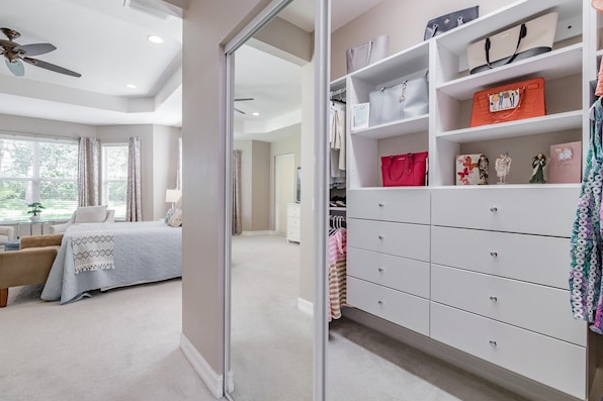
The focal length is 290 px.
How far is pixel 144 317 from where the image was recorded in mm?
2535

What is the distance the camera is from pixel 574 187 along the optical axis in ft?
3.82

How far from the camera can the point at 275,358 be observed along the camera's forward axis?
4.78 ft

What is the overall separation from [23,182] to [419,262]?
7109mm

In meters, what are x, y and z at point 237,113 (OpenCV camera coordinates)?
(-0.37, -0.50, 1.63)

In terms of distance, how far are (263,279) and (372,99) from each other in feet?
4.18

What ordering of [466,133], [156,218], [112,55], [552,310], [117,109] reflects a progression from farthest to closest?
[156,218], [117,109], [112,55], [466,133], [552,310]

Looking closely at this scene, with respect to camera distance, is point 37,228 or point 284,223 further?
point 37,228

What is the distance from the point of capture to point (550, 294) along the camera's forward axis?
4.04 ft

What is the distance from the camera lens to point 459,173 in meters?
1.69

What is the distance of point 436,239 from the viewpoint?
5.20 feet

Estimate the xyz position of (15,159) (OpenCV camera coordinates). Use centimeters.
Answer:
(-541, -79, 528)

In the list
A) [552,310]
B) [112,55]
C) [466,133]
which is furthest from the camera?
[112,55]

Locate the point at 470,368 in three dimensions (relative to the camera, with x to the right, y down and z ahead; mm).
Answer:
(910, 903, 1584)

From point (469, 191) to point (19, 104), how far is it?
6460 mm

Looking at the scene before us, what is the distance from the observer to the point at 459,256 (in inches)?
59.3

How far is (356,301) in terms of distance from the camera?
1.85m

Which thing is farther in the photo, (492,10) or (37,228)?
(37,228)

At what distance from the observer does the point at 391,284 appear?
1.74 metres

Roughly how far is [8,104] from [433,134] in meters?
6.38

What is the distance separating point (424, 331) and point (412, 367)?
0.21 metres

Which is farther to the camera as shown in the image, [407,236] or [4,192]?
[4,192]

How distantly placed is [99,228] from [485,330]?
4.08 meters
